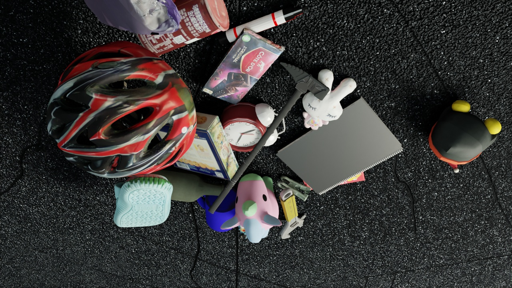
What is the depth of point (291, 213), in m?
0.88
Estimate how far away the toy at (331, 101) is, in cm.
66.5
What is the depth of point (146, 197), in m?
0.71
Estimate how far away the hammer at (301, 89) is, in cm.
66.8
